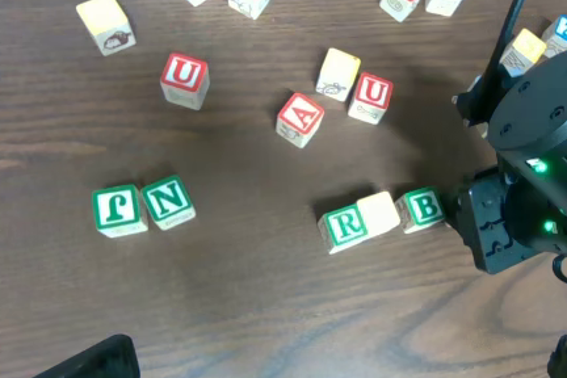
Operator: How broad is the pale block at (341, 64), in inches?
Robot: Roughly 1.2 inches.
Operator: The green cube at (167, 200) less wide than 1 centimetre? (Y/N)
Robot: N.
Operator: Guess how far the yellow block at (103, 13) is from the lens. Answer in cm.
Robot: Roughly 34.2 centimetres.
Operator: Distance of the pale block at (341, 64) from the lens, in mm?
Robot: Roughly 376 millimetres.
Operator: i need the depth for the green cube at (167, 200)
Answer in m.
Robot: Roughly 0.316 metres.
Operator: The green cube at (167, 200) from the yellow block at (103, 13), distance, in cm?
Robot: Roughly 16.6 centimetres.
